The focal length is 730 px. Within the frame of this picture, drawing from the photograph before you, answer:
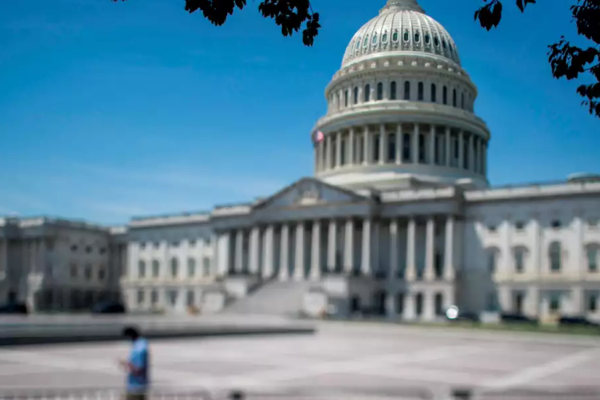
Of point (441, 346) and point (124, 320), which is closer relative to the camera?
point (441, 346)

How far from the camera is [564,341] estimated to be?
41701 mm

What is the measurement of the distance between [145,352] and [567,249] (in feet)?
211

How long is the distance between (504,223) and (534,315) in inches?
396

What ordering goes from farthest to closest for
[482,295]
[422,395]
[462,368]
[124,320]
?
[482,295]
[124,320]
[462,368]
[422,395]

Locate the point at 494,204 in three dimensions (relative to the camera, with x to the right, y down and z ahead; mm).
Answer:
(20639, 471, 76274)

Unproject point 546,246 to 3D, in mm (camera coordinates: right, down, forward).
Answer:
(24997, 4717, 72344)

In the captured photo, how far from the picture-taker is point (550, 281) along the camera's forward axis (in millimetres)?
71091

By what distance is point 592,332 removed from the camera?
151 ft

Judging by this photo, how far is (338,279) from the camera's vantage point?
75921mm

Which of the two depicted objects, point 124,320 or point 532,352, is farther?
point 124,320

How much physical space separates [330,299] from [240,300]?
11.7m

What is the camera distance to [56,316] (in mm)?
77817

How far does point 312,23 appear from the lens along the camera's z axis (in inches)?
378

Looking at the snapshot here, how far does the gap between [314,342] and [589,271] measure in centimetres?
3908

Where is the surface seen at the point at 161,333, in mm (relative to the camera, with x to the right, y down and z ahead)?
(-7730, 7464, 41571)

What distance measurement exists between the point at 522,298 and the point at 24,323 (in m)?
46.9

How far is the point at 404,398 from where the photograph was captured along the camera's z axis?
1885 cm

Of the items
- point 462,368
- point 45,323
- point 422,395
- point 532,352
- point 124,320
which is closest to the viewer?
point 422,395

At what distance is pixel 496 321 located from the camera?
65.0 m

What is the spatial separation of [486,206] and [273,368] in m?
54.9

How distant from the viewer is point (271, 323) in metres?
58.3

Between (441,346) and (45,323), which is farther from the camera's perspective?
(45,323)
